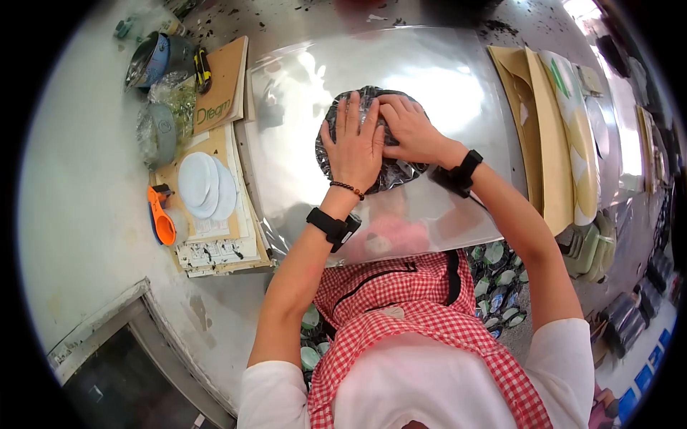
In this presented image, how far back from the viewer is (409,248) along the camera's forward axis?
1.572 ft

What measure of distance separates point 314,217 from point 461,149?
238mm

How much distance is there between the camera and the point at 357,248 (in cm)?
60.5

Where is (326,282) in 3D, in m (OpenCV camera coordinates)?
(-0.067, 0.147, 0.520)

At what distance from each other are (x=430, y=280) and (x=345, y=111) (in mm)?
326

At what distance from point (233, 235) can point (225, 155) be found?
6.66 inches

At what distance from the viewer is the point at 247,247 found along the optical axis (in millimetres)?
426

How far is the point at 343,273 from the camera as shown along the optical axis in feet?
1.639

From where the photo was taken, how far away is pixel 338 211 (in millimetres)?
319

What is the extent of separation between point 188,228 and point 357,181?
441 mm

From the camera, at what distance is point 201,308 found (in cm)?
51.2

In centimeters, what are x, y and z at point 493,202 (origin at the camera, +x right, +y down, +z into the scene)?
(18.9, -2.6, 25.3)

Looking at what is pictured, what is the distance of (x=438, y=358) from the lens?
178mm

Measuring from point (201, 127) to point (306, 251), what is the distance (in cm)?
36.7

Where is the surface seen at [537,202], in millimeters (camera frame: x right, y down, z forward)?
(380, -41, 334)

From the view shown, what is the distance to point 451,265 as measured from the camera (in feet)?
1.349

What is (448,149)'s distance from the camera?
0.282m

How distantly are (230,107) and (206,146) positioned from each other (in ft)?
0.369
